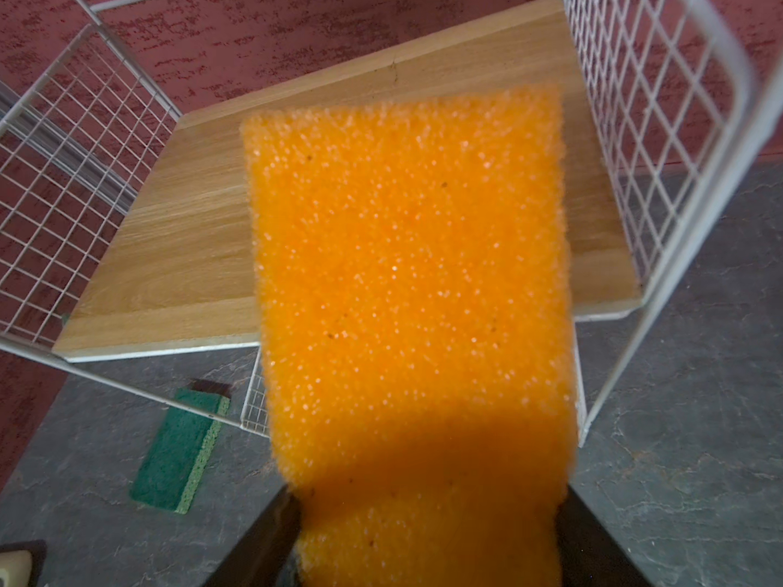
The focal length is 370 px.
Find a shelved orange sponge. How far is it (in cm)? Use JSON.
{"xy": [410, 214], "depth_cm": 7.8}
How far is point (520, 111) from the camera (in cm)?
7.5
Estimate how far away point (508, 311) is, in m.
0.076
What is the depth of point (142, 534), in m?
0.398
